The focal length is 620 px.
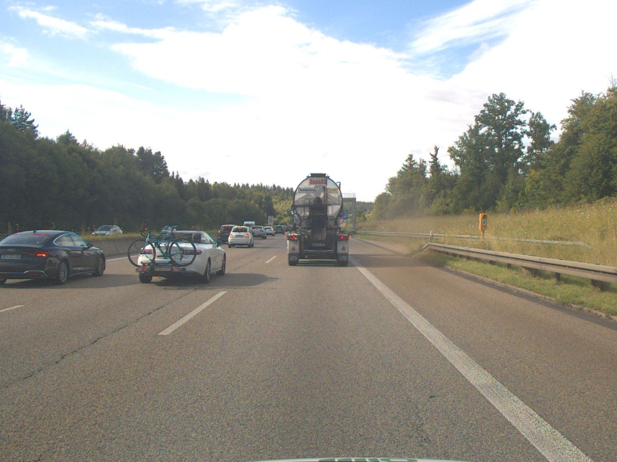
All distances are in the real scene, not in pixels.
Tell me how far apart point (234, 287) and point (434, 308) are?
5.98 metres

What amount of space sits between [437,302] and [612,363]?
19.3 ft

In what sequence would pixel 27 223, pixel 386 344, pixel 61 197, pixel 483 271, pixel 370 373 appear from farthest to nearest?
pixel 61 197 > pixel 27 223 > pixel 483 271 > pixel 386 344 > pixel 370 373

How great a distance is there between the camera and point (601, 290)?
42.6 feet

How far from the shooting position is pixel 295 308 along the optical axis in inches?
460

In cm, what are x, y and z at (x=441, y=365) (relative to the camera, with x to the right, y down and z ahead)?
(147, 142, 684)

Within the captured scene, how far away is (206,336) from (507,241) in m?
22.4

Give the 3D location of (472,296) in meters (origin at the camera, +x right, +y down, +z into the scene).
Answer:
(3.68, 1.41, 13.86)

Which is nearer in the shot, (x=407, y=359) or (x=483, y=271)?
(x=407, y=359)

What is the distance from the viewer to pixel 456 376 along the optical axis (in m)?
6.43

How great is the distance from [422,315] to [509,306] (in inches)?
88.2

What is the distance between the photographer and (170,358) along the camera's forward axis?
23.9 ft

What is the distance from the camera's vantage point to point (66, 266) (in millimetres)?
16942

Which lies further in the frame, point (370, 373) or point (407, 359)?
point (407, 359)

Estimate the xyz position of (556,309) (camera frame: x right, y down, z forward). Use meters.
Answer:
(4.71, 1.42, 11.62)

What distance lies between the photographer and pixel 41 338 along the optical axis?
28.1 feet

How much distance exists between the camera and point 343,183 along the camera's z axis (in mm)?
30101

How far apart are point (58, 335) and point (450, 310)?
6.61 meters

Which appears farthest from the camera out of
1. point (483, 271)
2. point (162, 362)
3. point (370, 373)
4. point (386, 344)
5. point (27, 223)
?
point (27, 223)

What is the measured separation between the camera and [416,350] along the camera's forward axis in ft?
25.8

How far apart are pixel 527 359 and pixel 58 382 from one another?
16.7 ft

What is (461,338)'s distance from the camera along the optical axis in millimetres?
8565

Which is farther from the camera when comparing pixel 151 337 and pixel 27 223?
pixel 27 223
